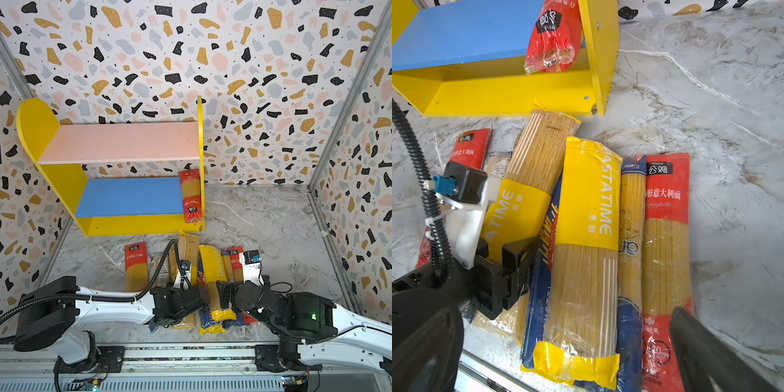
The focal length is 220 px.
The image puts the red pack located at (666,203) at a depth of 0.298 metres.
With respect to the gripper tips, the lateral displacement of the yellow-banded pack located at (524,189) is 0.050 metres left.
To line the gripper up with the red pack located at (666,203), it needs to move 0.144 metres right.
The gripper's remaining advance to be level with the yellow-banded pack located at (524,189) is 0.221 metres.
